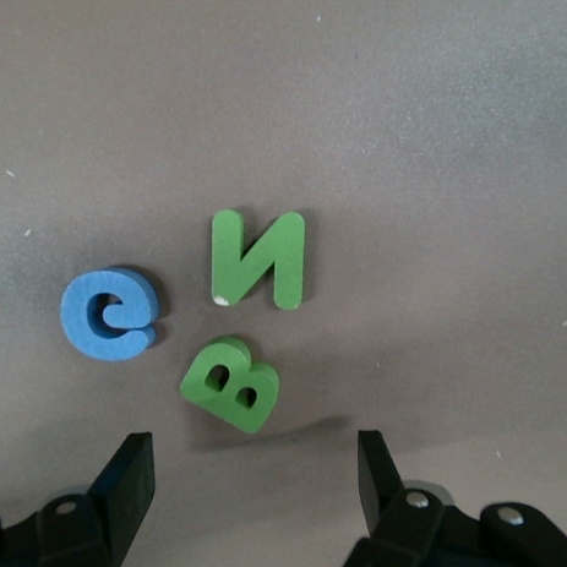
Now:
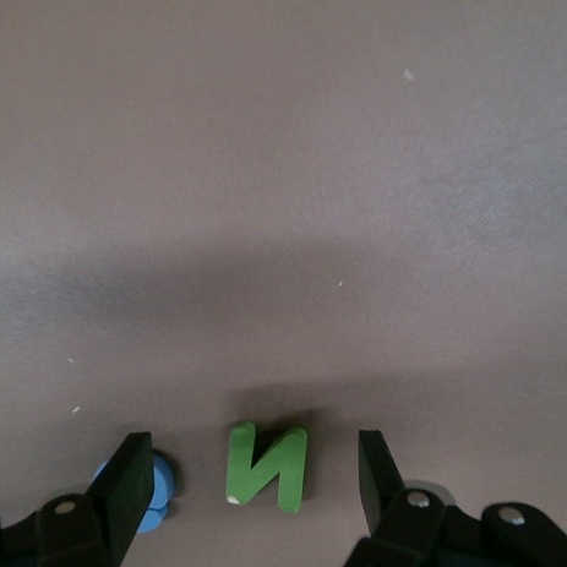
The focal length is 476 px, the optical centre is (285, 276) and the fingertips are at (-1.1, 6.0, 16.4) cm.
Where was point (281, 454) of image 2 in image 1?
[275, 240]
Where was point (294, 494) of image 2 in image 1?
[293, 287]
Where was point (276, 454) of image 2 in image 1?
[269, 240]
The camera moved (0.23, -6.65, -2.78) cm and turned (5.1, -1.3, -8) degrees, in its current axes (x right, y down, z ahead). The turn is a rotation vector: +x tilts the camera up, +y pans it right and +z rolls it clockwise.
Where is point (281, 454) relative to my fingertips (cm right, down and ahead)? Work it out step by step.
Match in image 1: (275, 240)
Lens distortion: small
Without the rotation = (275, 240) rotated by (-5.1, 1.3, 8) degrees = (288, 282)
Parallax in y = 282 - 454 = -172 px
Pixels from centre = 282 - 276 = 6 px
Depth = (focal length * move down - pixels from centre * move ahead) / parallax = (476 * (-6.65) - 6 * (-2.78)) / (-172) = (-3165.4 - (-16.68)) / (-172) = -3148.72 / (-172) = 18.3 cm
Right of the camera = (x - centre x) * depth / focal length = (281 - 285) * 18.3 / 476 = -0.2 cm
Down from the camera = (y - centre y) * depth / focal length = (454 - 276) * 18.3 / 476 = 6.8 cm
Offset = (right, down, depth) - fingertips = (-0.2, 6.8, 18.3) - (-1.1, 6.0, 16.4) = (0.9, 0.8, 1.9) cm
Is that point where the fingertips would close? no
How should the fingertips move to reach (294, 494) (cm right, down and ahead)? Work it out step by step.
Match in image 1: (293, 287)
Lens distortion: small
Without the rotation = (293, 287) rotated by (-5.1, 1.3, 8) degrees = (299, 331)
Parallax in y = 331 - 494 = -163 px
Pixels from centre = 331 - 276 = 55 px
Depth = (focal length * move down - pixels from centre * move ahead) / parallax = (476 * (-6.65) - 55 * (-2.78)) / (-163) = (-3165.4 - (-152.9)) / (-163) = -3012.5 / (-163) = 18.5 cm
Right of the camera = (x - centre x) * depth / focal length = (294 - 285) * 18.5 / 476 = 0.3 cm
Down from the camera = (y - centre y) * depth / focal length = (494 - 276) * 18.5 / 476 = 8.5 cm
Offset = (right, down, depth) - fingertips = (0.3, 8.5, 18.5) - (-1.1, 6.0, 16.4) = (1.4, 2.5, 2.1) cm
Is that point where the fingertips would close? no
